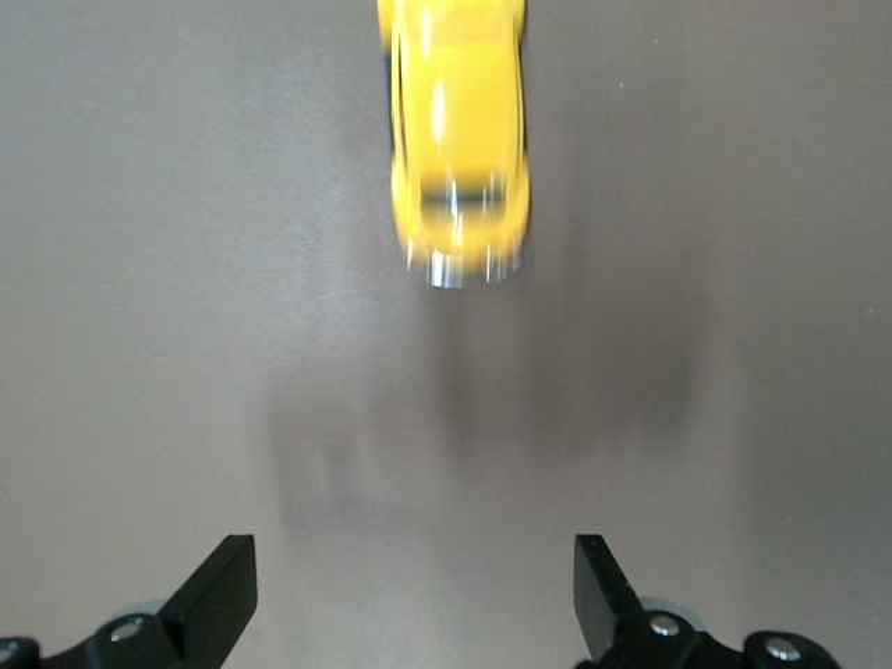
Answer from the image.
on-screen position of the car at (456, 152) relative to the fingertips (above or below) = above
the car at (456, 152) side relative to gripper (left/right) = right
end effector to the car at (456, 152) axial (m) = 0.010
